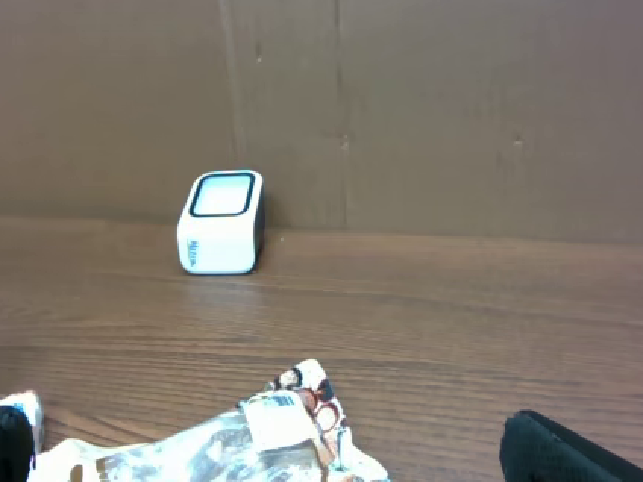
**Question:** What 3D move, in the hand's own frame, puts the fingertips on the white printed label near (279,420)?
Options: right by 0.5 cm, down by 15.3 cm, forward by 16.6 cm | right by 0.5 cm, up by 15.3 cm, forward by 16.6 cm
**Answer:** right by 0.5 cm, down by 15.3 cm, forward by 16.6 cm

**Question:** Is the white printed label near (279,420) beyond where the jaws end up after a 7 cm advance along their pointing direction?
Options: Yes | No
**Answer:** Yes

